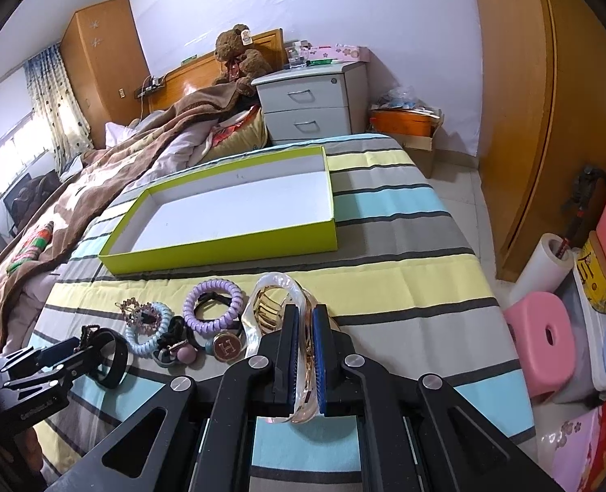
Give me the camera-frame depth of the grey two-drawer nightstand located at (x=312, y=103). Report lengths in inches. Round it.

It's roughly 35 in from the lens.

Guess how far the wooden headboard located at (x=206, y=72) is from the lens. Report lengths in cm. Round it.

Around 133 cm.

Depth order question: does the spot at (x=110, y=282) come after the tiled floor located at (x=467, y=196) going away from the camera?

Nope

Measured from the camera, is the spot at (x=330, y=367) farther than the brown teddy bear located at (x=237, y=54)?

Nope

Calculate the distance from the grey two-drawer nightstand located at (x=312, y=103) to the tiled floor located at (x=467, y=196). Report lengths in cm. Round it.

81 cm

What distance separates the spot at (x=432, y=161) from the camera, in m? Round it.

I'd estimate 1.05 m.

